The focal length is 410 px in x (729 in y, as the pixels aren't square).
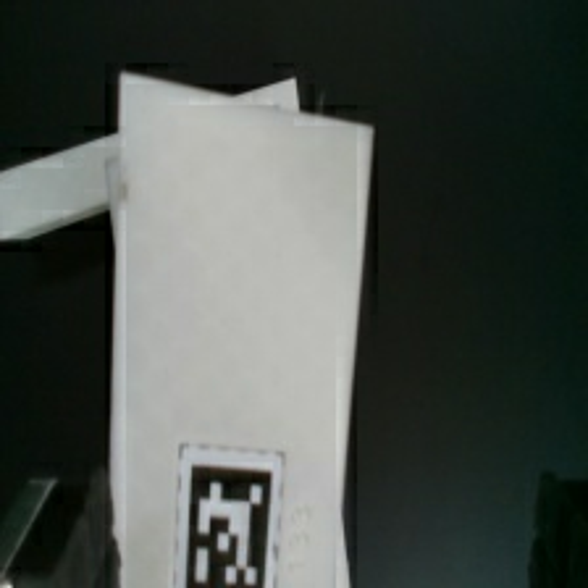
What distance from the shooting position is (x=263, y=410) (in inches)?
3.96

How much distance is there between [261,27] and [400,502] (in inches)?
8.13

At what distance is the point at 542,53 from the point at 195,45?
9.40 inches

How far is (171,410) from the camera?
0.321 feet

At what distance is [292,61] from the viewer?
0.887 ft

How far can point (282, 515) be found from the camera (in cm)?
10.4

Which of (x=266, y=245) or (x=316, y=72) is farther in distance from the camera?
(x=316, y=72)

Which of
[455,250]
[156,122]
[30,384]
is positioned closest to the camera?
[156,122]

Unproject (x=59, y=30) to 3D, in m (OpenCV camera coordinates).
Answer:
(-0.144, -0.088, 0.251)

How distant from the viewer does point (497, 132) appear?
0.957 ft

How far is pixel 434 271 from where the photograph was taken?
291 millimetres

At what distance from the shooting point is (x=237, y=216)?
0.311ft

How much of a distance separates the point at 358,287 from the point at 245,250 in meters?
0.028

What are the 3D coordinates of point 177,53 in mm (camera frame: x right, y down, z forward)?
(-76, -83, 261)

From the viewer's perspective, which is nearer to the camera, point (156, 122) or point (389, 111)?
point (156, 122)

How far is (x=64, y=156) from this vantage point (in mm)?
224

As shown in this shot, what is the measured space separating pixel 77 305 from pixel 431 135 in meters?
0.239

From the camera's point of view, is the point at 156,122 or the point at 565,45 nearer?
the point at 156,122

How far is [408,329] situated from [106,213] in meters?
0.203

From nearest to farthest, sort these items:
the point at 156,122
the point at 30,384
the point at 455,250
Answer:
the point at 156,122 < the point at 30,384 < the point at 455,250

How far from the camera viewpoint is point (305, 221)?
9.7cm

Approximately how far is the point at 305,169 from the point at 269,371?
0.093 ft

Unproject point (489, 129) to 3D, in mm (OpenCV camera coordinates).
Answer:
(134, -63, 291)
